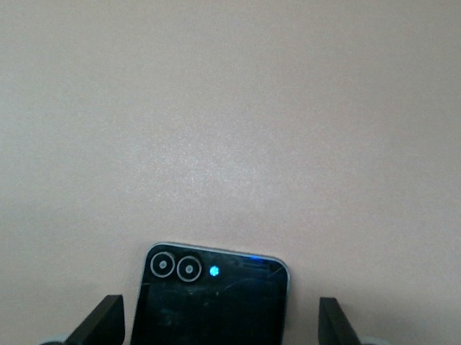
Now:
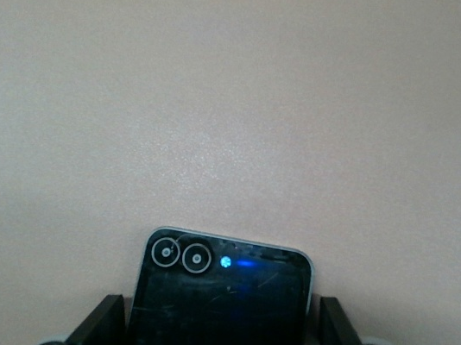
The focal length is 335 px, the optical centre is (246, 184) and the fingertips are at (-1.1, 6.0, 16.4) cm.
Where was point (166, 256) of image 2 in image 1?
[163, 268]
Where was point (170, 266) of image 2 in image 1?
[167, 276]
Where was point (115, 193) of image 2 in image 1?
[117, 212]
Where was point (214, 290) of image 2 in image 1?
[205, 295]
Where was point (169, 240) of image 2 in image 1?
[165, 254]
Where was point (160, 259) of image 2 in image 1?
[158, 270]
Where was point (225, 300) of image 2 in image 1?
[214, 303]
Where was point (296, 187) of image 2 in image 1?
[275, 202]
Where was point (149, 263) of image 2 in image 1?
[149, 274]
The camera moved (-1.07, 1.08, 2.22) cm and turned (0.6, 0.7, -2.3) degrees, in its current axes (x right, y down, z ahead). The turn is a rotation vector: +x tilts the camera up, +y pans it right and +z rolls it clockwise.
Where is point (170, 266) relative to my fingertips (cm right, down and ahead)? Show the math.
Match in image 1: (167, 276)
Lens distortion: small
With the camera's turn undone = (167, 276) rotated by (-0.6, -0.7, 2.3) degrees = (159, 277)
Shift in x = 159 - 170 = -11 px
Pixels from centre = 159 - 246 = -87 px
Depth = (focal length * move right - pixels from centre * move ahead) / shift = (335 * (-1.07) - (-87) * 2.22) / (-11) = (-358.45 - (-193.14)) / (-11) = -165.31 / (-11) = 15.0 cm
Right of the camera = (x - centre x) * depth / focal length = (170 - 246) * 15.0 / 335 = -3.4 cm
Down from the camera = (y - centre y) * depth / focal length = (266 - 184) * 15.0 / 335 = 3.7 cm
Offset = (right, down, depth) - fingertips = (-3.4, 3.7, 15.0) - (-1.1, 6.0, 16.4) = (-2.3, -2.3, -1.4) cm
Between the fingers? no
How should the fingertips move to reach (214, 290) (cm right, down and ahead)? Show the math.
Match in image 1: (205, 295)
Lens distortion: small
With the camera's turn undone = (205, 295) rotated by (-0.6, -0.7, 2.3) degrees = (196, 297)
Shift in x = 196 - 214 = -18 px
Pixels from centre = 196 - 246 = -50 px
Depth = (focal length * move right - pixels from centre * move ahead) / shift = (335 * (-1.07) - (-50) * 2.22) / (-18) = (-358.45 - (-111)) / (-18) = -247.45 / (-18) = 13.7 cm
Right of the camera = (x - centre x) * depth / focal length = (214 - 246) * 13.7 / 335 = -1.3 cm
Down from the camera = (y - centre y) * depth / focal length = (290 - 184) * 13.7 / 335 = 4.3 cm
Offset = (right, down, depth) - fingertips = (-1.3, 4.3, 13.7) - (-1.1, 6.0, 16.4) = (-0.2, -1.7, -2.7) cm
Between the fingers? no
